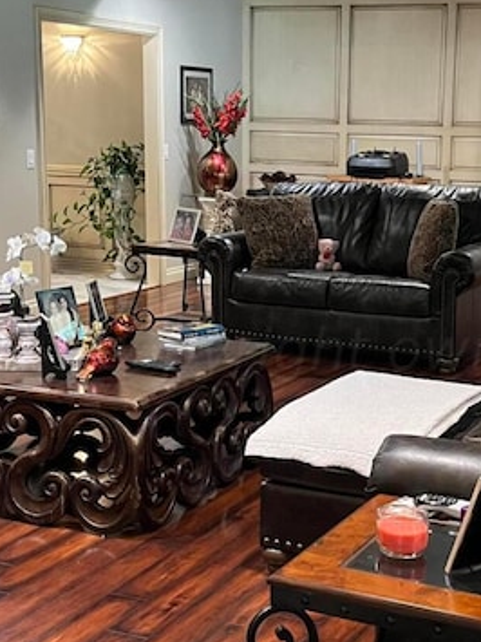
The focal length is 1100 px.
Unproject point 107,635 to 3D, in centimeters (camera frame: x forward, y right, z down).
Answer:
(311, -37, 88)

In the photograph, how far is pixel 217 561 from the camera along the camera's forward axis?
11.9 feet

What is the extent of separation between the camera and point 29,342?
4320 millimetres

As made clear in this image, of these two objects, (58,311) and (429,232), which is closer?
(58,311)

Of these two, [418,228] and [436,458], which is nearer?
[436,458]

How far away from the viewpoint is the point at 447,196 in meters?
6.92

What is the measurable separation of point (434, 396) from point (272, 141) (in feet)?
23.5

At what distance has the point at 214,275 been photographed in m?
6.93

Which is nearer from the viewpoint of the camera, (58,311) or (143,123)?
(58,311)

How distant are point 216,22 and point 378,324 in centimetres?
473

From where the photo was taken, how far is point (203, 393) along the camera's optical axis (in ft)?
13.8

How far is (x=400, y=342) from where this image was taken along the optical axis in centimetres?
633

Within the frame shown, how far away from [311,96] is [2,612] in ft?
25.6

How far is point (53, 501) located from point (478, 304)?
3415 millimetres

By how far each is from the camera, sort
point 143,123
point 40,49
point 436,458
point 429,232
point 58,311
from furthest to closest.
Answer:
1. point 143,123
2. point 40,49
3. point 429,232
4. point 58,311
5. point 436,458

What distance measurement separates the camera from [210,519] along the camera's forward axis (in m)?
3.99

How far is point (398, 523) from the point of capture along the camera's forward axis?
2063 millimetres

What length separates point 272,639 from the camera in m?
2.99

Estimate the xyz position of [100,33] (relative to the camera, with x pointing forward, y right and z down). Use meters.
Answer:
(9.72, -1.19, -2.47)

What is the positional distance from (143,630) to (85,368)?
1217 mm

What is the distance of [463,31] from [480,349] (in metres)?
3.91

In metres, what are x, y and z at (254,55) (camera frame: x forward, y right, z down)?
(10.58, 0.14, -2.52)

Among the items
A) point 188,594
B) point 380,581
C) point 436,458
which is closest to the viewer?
point 380,581
